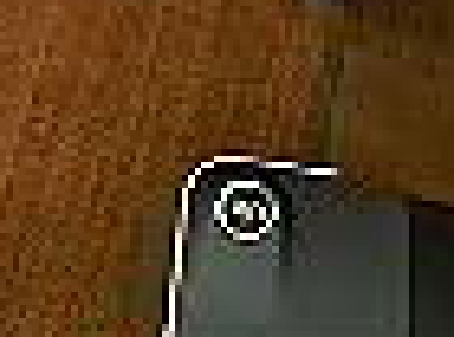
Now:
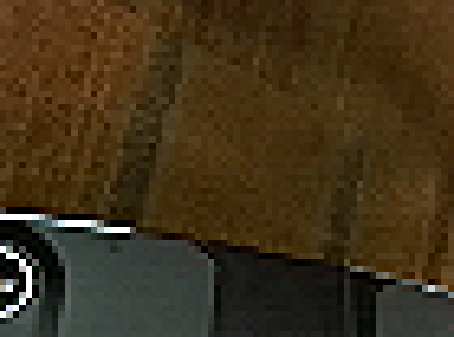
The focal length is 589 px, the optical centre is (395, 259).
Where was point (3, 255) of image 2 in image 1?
[254, 190]
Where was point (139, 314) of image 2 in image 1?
[352, 241]
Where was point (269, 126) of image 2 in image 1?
[419, 111]
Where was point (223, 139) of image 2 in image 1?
[382, 124]
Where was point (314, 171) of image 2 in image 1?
out of view
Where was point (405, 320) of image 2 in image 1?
out of view
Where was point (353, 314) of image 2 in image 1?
out of view
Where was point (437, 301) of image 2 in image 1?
out of view
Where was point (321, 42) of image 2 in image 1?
out of view
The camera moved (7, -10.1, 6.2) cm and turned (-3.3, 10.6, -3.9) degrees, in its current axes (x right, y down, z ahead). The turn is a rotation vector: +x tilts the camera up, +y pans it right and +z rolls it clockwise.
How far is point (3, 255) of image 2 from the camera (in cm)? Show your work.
Match in image 1: (254, 190)
Lens distortion: small
Corrected for the turn = (254, 190) rotated by (3.3, -10.6, 3.9) degrees = (137, 136)
Parallax in x = 137 - 3 = 134 px
Pixels from centre = 137 - 395 = -258 px
Depth = (focal length * move right - pixels from centre * move ahead) / parallax = (589 * 7 - (-258) * 6.2) / 134 = (4123 - (-1599.6)) / 134 = 5722.6 / 134 = 42.7 cm
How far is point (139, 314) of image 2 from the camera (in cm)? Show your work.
Match in image 1: (352, 241)
Lens distortion: small
Corrected for the turn = (352, 241) rotated by (3.3, -10.6, 3.9) degrees = (242, 199)
Parallax in y = 199 - 314 = -115 px
Pixels from centre = 199 - 259 = -60 px
Depth = (focal length * move down - pixels from centre * move ahead) / parallax = (589 * (-10.1) - (-60) * 6.2) / (-115) = (-5948.9 - (-372)) / (-115) = -5576.9 / (-115) = 48.5 cm
